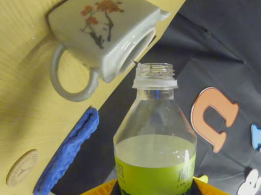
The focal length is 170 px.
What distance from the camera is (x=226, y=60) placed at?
881mm

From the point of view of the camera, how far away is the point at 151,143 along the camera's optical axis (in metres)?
0.100

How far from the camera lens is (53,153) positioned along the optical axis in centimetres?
35.9

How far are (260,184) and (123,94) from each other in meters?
1.156

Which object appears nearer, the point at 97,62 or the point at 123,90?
the point at 97,62

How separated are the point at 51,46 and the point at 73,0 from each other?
0.057 m

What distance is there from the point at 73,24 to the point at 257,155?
1.241 metres

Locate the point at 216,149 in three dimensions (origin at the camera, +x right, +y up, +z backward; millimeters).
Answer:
(439, -308, -739)

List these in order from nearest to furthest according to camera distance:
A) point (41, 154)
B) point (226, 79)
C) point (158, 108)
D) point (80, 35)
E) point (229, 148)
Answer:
point (80, 35), point (158, 108), point (41, 154), point (229, 148), point (226, 79)

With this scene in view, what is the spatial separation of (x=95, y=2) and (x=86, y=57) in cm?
4.5

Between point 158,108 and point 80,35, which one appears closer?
point 80,35

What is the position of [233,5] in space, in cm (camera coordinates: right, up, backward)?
(43.7, 49.4, -54.5)

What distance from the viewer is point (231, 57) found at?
867mm

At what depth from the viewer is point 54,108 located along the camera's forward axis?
237 millimetres

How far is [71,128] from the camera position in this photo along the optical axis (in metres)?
0.408

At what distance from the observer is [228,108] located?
0.837m

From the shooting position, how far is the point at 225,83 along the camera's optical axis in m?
0.859
